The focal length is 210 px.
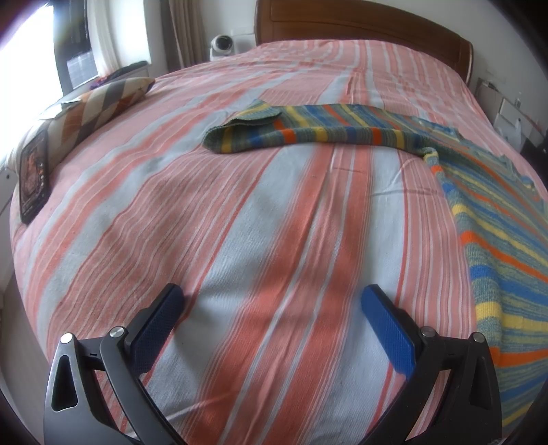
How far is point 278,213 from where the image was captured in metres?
0.12

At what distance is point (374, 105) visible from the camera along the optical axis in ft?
0.87

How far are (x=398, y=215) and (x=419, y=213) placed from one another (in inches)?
0.75

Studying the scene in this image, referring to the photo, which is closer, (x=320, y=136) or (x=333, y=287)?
(x=333, y=287)

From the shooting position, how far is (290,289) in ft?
0.31

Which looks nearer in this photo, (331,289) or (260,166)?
(331,289)

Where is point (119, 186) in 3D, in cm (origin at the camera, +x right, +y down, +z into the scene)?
(-13.1, -3.3, 14.5)

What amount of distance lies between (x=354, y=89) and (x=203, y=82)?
326 millimetres

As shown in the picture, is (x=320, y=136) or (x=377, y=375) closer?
(x=377, y=375)

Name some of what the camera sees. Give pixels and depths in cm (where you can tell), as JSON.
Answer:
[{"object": "patterned pillow", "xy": [100, 102]}, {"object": "bed", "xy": [240, 222], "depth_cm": 12.1}]

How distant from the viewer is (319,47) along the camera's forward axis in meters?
1.05

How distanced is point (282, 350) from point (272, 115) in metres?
0.20

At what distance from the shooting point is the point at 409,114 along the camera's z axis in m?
0.27

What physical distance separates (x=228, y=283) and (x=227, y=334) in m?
0.03

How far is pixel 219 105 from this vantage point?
249 mm

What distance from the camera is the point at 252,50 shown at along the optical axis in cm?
107.8

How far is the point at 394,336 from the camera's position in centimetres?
6.4

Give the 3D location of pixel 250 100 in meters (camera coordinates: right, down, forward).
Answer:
(-0.030, -0.174, 0.256)
